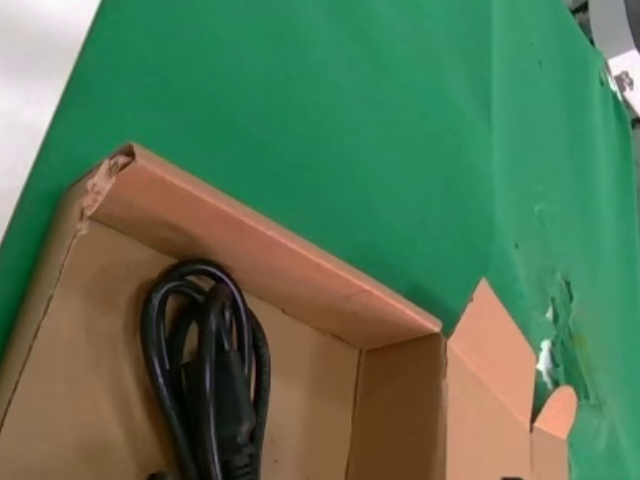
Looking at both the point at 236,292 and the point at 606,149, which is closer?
the point at 236,292

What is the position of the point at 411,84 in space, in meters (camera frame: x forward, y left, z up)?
(0.441, -0.062, 0.105)

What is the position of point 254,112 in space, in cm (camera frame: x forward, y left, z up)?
(32.7, 3.3, 6.4)

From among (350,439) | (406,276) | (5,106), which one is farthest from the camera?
(406,276)

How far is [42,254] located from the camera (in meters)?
0.225

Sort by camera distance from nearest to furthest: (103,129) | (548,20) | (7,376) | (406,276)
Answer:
(7,376) → (103,129) → (406,276) → (548,20)

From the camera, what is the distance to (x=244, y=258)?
10.39 inches

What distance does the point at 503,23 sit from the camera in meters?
0.576

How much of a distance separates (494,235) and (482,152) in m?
0.065

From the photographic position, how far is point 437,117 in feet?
1.498

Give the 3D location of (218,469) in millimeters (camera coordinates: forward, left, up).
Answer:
(233, 37, -83)

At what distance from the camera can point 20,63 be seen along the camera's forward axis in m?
0.237

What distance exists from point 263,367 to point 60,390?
3.23 inches

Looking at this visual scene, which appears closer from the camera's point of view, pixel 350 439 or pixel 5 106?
pixel 5 106

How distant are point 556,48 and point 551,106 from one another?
8.3 cm

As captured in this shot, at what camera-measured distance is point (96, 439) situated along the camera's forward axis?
0.228 metres

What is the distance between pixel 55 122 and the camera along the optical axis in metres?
0.244

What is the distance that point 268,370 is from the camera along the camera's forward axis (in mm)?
270

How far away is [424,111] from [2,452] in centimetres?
33.8

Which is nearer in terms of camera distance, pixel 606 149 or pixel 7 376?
pixel 7 376

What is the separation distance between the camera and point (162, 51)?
0.955ft

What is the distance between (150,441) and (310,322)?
0.099 m

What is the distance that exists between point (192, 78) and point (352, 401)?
176 mm
